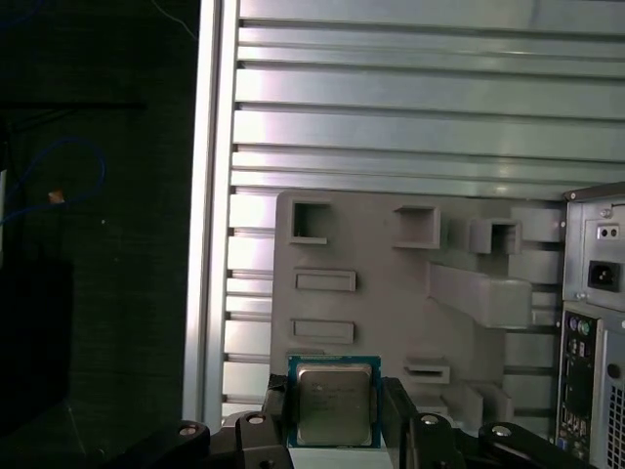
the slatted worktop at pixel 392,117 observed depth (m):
0.37
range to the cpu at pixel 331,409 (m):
0.15
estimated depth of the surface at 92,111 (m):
1.22
